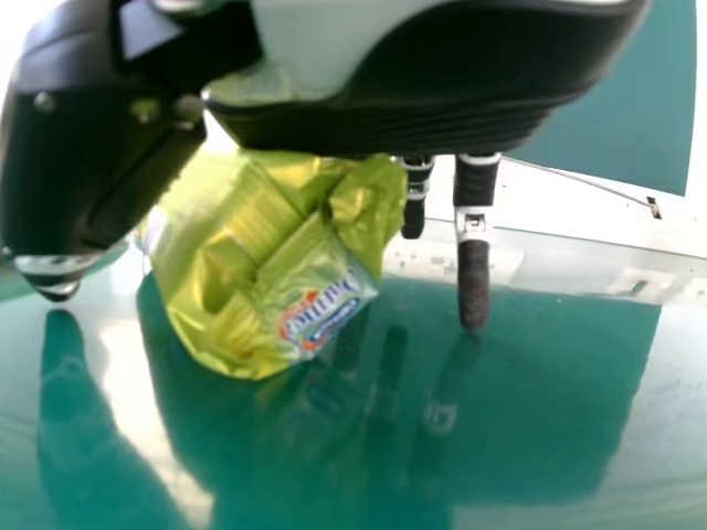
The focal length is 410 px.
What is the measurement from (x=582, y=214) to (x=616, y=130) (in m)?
0.183

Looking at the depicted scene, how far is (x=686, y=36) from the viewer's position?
547mm

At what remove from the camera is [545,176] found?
571 millimetres

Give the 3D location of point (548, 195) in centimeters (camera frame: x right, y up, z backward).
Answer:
(24.1, 9.8, -55.4)

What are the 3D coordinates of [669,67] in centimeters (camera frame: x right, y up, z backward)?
(50.6, 34.3, -56.6)

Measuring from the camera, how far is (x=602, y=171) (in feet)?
1.998

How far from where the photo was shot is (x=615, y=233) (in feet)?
1.788

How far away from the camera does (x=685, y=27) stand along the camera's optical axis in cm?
54.1

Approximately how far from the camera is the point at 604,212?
555mm

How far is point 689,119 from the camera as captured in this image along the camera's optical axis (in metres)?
0.590

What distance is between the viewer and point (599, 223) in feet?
1.797

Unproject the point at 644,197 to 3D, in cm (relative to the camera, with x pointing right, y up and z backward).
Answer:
(42.5, 10.9, -58.1)

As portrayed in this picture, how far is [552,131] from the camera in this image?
595 mm
